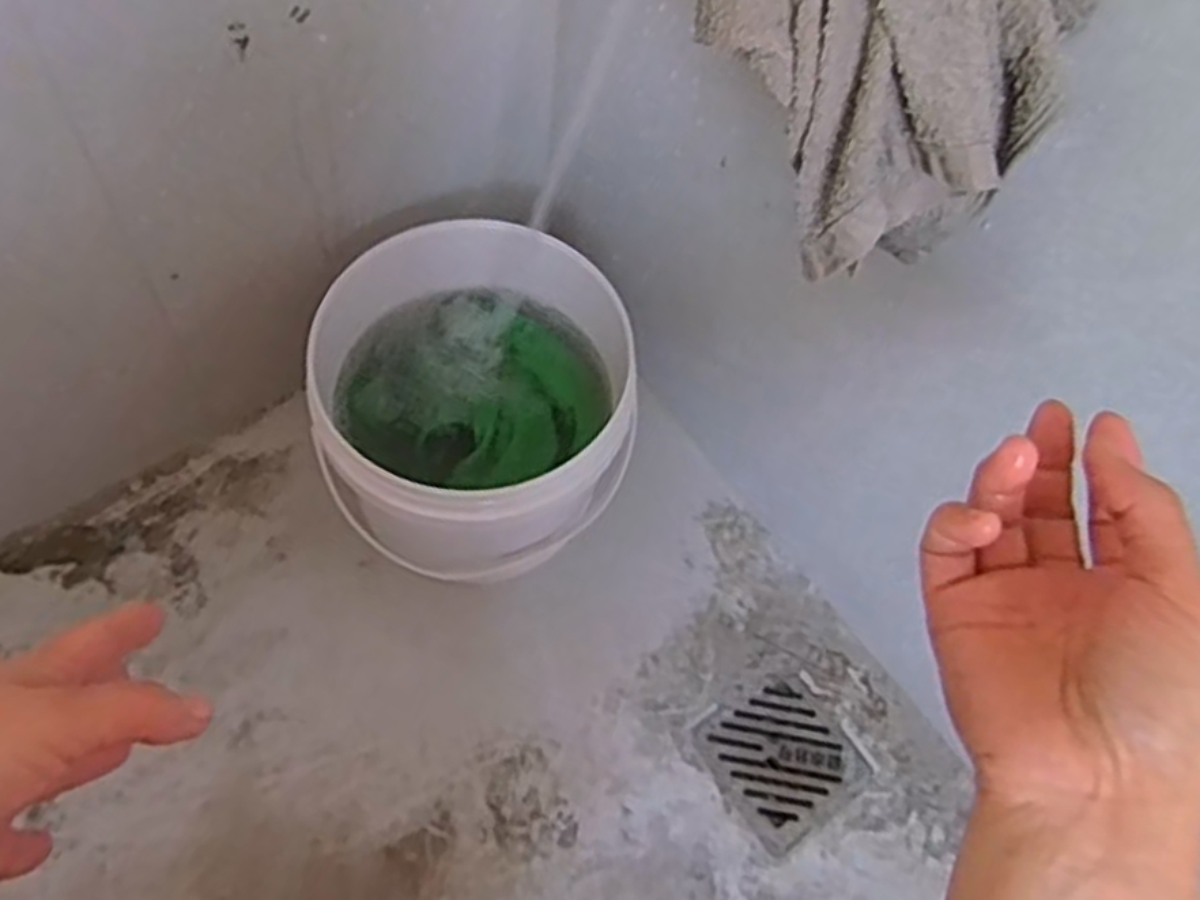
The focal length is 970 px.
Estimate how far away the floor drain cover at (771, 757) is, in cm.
68.1
